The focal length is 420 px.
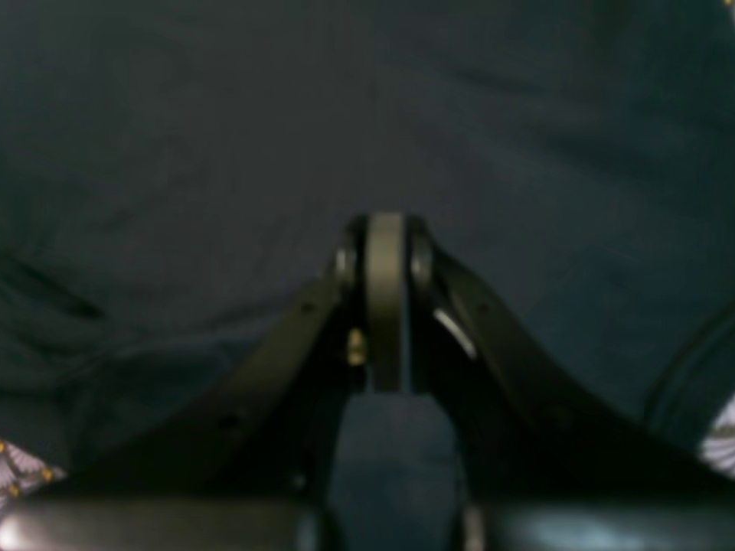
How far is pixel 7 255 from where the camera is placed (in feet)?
0.892

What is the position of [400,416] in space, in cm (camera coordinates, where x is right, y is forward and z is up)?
(1.6, 19.1, -6.4)

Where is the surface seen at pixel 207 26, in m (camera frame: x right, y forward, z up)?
(-0.094, 0.256, 0.148)

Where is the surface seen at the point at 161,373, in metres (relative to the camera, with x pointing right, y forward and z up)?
(-0.107, 0.229, -0.052)

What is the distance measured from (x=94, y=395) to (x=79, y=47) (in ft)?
0.722

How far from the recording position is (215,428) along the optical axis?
0.185 ft

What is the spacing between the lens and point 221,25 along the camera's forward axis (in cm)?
25.3

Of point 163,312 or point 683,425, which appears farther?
point 163,312

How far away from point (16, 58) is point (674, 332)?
42.1 centimetres

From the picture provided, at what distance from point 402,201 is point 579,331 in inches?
3.96

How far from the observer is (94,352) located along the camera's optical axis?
0.244 m

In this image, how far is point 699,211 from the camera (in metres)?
0.166

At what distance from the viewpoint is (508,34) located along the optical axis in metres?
0.202

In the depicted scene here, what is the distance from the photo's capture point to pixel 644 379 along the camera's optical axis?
165mm

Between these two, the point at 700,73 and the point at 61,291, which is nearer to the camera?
the point at 700,73

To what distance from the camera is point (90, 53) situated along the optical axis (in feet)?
0.919

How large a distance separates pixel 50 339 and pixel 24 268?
50 millimetres

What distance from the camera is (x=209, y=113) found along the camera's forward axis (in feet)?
0.807

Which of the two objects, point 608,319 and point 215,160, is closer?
point 608,319

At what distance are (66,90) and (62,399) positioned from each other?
0.192 metres

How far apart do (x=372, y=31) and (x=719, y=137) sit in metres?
0.173
